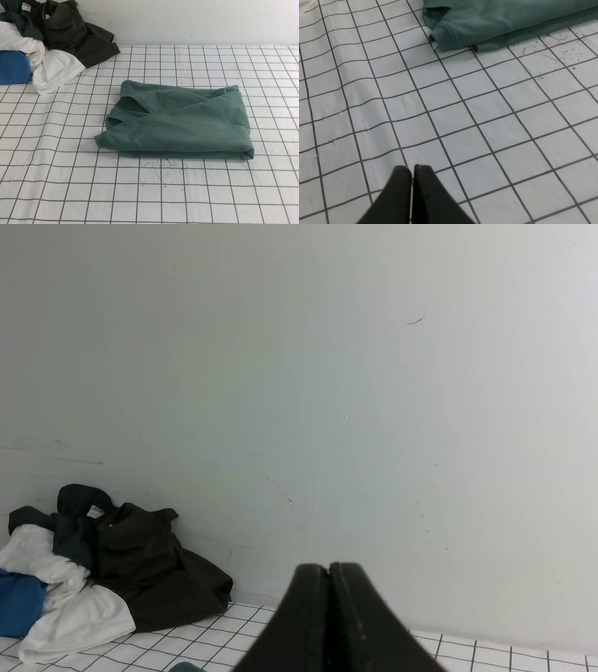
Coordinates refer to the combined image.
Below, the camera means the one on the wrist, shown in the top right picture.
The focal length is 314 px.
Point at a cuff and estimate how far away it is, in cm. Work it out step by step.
Position in the image: (443, 35)
Edges: (433, 28), (457, 48)
Apparent size = sqrt((457 - 433)**2 + (48 - 28)**2) = 31 px
Real size ~ 4.2 cm
Distance = focal length * real size / apparent size = 314 * 4.2 / 31 = 42.5 cm
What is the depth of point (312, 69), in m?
0.45
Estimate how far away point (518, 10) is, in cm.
43.0
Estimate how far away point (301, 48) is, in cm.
48.4
